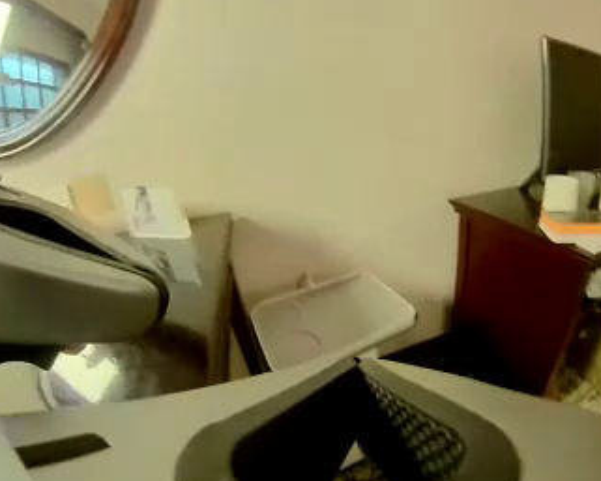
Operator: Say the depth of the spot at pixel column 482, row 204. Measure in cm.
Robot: 68.6
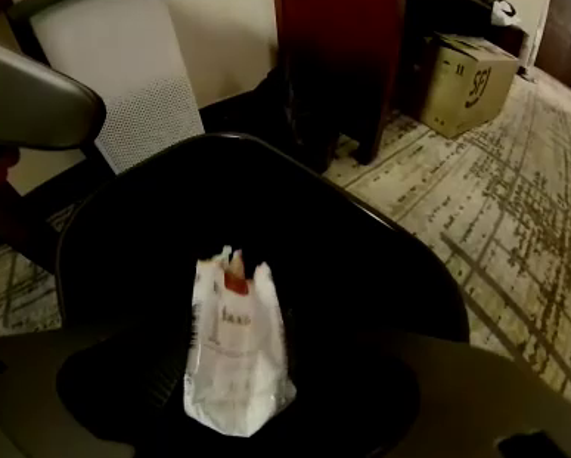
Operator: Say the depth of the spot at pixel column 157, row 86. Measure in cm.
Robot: 32.6
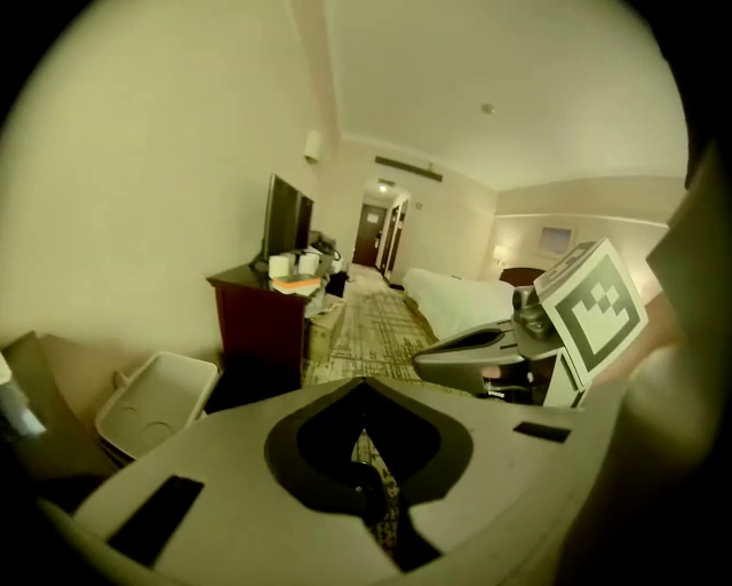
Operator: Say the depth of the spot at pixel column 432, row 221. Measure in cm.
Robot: 337.9
